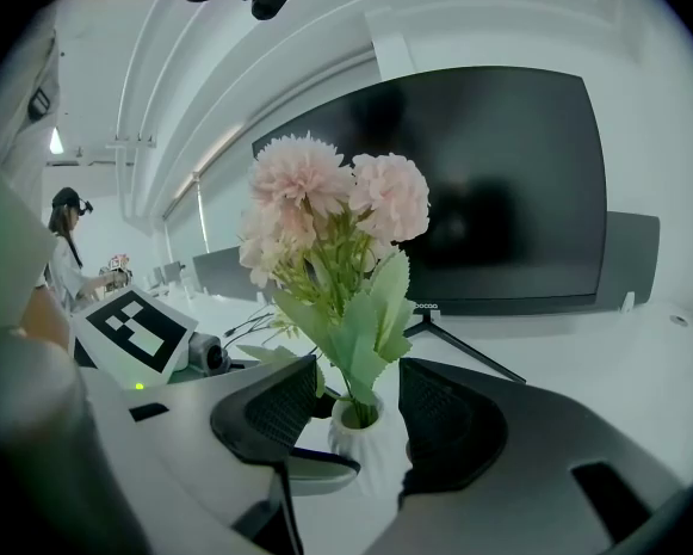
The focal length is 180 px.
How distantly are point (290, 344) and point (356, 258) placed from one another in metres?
0.381

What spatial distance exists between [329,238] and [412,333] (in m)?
0.320

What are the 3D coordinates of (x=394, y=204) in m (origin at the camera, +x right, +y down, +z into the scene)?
(0.024, -0.036, 0.084)

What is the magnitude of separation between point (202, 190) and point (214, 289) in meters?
1.006

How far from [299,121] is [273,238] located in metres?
0.285

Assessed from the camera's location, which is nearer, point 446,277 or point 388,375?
point 446,277

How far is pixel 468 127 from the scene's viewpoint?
0.518 ft

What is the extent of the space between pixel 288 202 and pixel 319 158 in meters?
0.032

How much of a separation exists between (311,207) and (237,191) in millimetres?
1217

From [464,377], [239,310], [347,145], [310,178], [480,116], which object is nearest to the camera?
[464,377]

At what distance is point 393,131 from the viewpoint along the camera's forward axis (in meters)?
0.200

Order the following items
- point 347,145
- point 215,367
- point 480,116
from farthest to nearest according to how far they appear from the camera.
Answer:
point 347,145, point 480,116, point 215,367

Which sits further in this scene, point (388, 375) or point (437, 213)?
point (388, 375)

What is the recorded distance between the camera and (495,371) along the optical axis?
8.55 inches

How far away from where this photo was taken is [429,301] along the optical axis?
26.6cm

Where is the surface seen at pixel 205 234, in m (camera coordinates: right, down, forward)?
(-1.254, -0.364, 1.360)

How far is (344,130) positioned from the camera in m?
0.225

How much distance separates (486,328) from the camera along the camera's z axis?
31.5 centimetres

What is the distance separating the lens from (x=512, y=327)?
0.290 m

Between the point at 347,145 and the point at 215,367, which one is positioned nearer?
the point at 215,367

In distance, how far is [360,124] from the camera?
0.212m

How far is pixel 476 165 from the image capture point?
6.80 inches

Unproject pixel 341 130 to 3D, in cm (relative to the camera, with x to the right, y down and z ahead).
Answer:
(-1.0, -22.2, 22.6)
